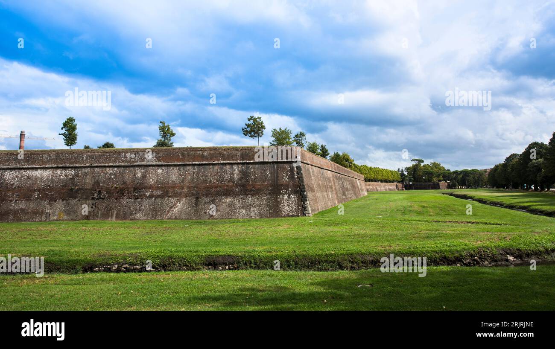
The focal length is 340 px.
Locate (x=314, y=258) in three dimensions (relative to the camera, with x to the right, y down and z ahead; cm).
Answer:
(119, 274, 1109)

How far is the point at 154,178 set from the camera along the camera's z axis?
22.1 m

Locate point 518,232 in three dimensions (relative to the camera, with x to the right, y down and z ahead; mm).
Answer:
(9864, 2364, 13945)

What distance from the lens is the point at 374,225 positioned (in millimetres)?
17328

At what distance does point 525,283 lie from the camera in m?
7.90

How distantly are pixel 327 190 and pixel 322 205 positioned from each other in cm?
374

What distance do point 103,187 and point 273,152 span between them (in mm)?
11252

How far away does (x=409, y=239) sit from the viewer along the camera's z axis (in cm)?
1311

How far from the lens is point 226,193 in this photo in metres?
21.5

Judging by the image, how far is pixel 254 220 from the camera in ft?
64.0

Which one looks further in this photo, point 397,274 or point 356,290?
point 397,274

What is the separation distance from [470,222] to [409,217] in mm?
3362

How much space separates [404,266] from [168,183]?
16.1 meters

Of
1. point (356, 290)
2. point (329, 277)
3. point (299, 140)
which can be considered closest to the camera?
point (356, 290)

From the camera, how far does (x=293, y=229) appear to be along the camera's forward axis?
16062 mm

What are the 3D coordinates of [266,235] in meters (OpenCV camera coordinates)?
(-0.49, 2.64, 14.80)

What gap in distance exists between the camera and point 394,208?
27.5 meters

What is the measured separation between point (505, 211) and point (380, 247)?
18483 mm

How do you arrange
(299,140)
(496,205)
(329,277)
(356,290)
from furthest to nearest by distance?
(299,140)
(496,205)
(329,277)
(356,290)

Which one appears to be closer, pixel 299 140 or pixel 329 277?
pixel 329 277

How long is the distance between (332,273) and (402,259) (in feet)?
8.74

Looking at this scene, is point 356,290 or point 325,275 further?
point 325,275

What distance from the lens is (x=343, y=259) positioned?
11008 mm
